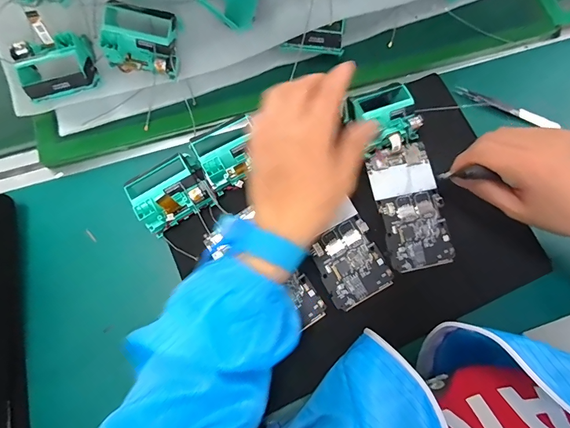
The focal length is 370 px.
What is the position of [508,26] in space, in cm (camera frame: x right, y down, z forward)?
(26.8, -22.4, 43.2)

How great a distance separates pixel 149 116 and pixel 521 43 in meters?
0.433

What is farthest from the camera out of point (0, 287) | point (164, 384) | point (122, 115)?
point (122, 115)

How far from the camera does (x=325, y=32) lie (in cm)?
37.9

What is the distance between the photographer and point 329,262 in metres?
0.368

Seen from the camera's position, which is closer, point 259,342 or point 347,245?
point 259,342

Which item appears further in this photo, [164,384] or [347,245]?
[347,245]

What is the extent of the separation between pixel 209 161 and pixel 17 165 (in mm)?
230

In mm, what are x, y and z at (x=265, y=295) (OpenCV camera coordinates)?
(-13, 58, 264)

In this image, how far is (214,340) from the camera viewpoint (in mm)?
248

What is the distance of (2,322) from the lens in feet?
1.114

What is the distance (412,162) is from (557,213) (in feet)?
0.477

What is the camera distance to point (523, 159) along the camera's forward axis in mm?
271

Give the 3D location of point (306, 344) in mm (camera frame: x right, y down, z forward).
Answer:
(21, 124, 352)

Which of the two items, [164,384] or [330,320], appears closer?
[164,384]

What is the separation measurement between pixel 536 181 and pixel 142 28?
1.309 feet

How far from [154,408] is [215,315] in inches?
2.86

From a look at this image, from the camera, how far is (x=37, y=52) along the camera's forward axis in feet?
1.257

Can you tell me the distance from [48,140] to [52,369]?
23.2cm

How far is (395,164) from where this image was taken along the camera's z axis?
1.279ft

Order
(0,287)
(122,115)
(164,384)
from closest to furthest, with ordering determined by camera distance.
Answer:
(164,384) < (0,287) < (122,115)

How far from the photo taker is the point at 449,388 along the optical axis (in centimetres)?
25.7

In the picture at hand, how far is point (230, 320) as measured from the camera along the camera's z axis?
0.834 feet
